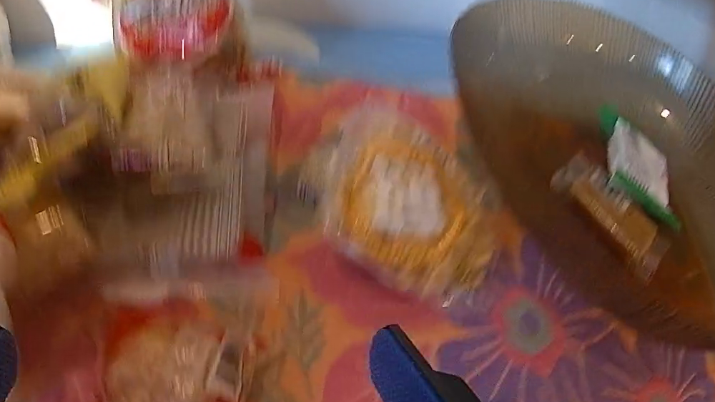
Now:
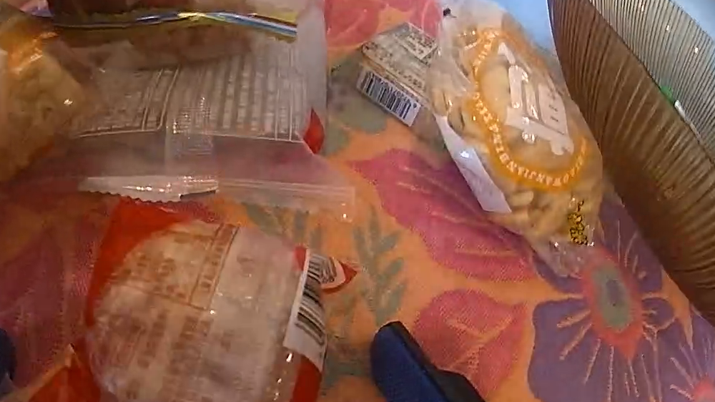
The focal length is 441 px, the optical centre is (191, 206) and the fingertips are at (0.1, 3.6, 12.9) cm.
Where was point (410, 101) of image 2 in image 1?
[327, 204]
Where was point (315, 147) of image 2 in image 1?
[253, 254]
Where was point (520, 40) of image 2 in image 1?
[404, 143]
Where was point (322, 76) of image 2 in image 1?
[260, 196]
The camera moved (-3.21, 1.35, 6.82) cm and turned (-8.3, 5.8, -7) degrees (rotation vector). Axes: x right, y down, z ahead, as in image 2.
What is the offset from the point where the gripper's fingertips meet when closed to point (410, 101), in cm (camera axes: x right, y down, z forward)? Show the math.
Match in image 1: (327, 204)
Lens distortion: too large to triangulate
Depth by eye ≈ 15.1 cm
Right of the camera ≈ 8.4 cm
Down from the camera ≈ -4.0 cm
Offset = (right, down, depth) − fingertips = (8.4, -4.0, 15.1) − (0.1, 3.6, 12.9) = (8.3, -7.6, 2.2) cm
Would the fingertips close on that exact spot? no
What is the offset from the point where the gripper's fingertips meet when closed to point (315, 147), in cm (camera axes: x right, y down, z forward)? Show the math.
Match in image 1: (253, 254)
Lens distortion: small
Corrected for the turn = (253, 254) rotated by (8.3, -5.8, 7) degrees = (205, 194)
Shift in x = 205 − 315 = -110 px
Pixels from centre = 205 − 191 = 14 px
Depth = (focal length × move right − pixels from centre × move ahead) / shift = (441 × (-3.21) − 14 × 6.82) / (-110) = (-1415.61 − 95.48) / (-110) = -1511.09 / (-110) = 13.7 cm
Right of the camera = (x − centre x) × depth / focal length = (315 − 191) × 13.7 / 441 = 3.9 cm
Down from the camera = (y − centre y) × depth / focal length = (147 − 206) × 13.7 / 441 = -1.8 cm
Offset = (right, down, depth) − fingertips = (3.9, -1.8, 13.7) − (0.1, 3.6, 12.9) = (3.8, -5.4, 0.8) cm
Would the fingertips close on that exact spot? no
